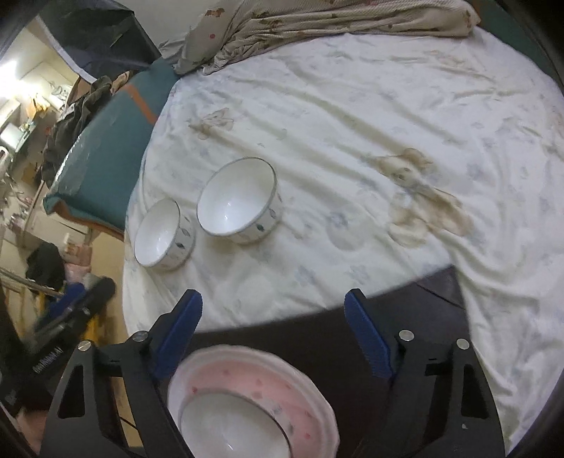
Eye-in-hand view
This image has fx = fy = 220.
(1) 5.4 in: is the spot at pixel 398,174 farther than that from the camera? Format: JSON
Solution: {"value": true}
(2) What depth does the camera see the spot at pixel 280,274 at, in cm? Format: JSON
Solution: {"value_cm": 24.4}
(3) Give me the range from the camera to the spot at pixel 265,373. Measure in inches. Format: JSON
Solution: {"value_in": 6.9}
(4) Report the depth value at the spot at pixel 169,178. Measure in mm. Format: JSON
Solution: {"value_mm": 393}
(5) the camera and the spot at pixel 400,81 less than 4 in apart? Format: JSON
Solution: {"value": false}
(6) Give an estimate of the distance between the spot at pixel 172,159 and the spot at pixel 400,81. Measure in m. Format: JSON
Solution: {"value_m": 0.476}
